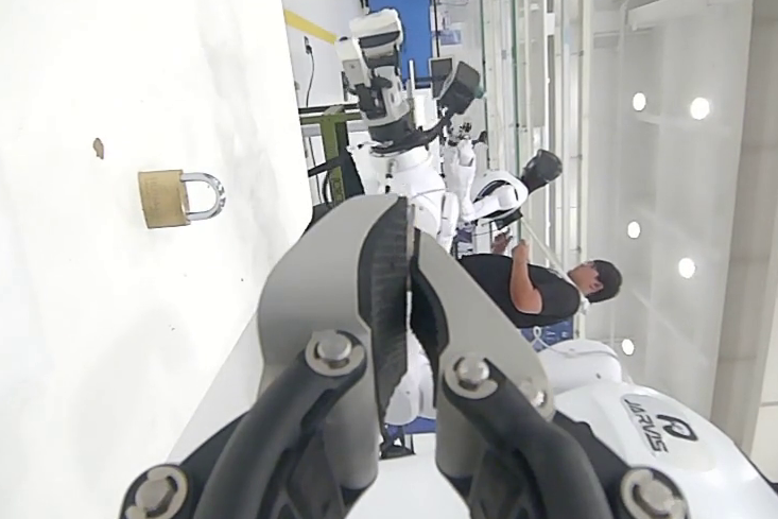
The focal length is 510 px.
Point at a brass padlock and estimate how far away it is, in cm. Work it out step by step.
Location: (162, 189)
Edge pixels: (180, 170), (185, 225)
Apparent span = sqrt((185 - 180)^2 + (225 - 170)^2) = 55 px
Actual span: about 4.3 cm
Depth = focal length * actual span / apparent span = 510 * 4.3 / 55 = 39.9 cm
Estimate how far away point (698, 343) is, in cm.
473.7
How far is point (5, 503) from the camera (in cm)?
24.1
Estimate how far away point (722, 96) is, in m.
4.221
